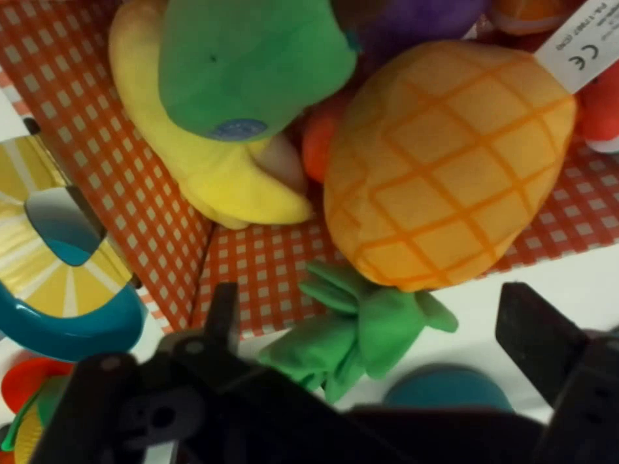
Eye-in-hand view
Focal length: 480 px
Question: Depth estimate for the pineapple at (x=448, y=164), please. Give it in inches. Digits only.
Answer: 6

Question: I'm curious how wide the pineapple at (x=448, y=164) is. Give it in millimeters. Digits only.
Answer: 96

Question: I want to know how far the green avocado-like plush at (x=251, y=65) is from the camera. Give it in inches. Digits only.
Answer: 6

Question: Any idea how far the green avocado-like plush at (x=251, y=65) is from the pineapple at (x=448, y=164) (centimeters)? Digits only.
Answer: 7

